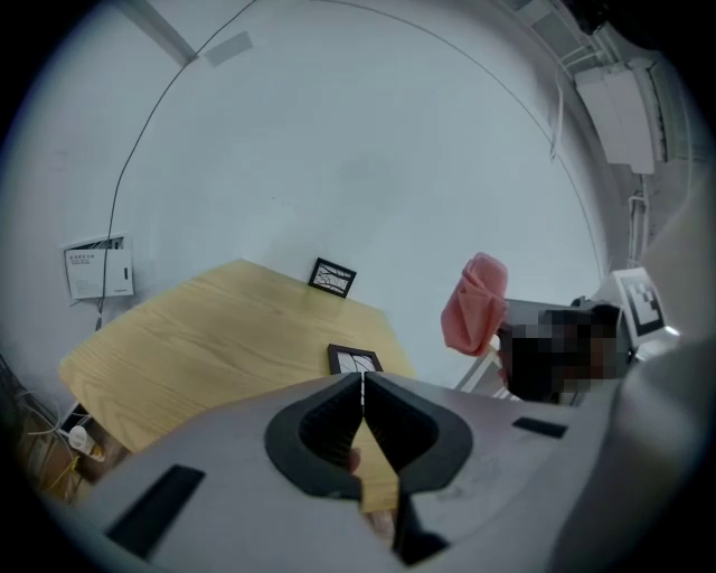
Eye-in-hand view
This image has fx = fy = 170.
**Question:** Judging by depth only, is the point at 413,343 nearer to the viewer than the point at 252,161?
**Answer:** No

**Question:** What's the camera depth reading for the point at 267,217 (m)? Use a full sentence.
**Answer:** The camera sees the point at 267,217 at a depth of 0.515 m.

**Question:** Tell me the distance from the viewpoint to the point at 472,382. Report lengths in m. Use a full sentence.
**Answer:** The scene depth at the point at 472,382 is 0.846 m.

